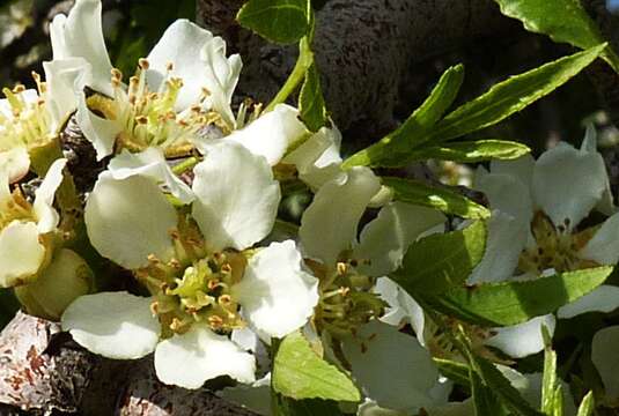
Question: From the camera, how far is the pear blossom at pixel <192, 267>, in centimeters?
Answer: ~25.9 cm

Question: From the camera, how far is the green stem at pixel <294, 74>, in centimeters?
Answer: ~24.9 cm

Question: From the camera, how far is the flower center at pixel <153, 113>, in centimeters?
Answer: ~26.9 cm

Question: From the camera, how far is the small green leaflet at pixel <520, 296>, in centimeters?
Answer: ~25.4 cm

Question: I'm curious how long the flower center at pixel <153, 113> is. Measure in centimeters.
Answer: ~1.8 cm

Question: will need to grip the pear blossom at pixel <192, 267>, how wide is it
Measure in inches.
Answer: ~1.2 in

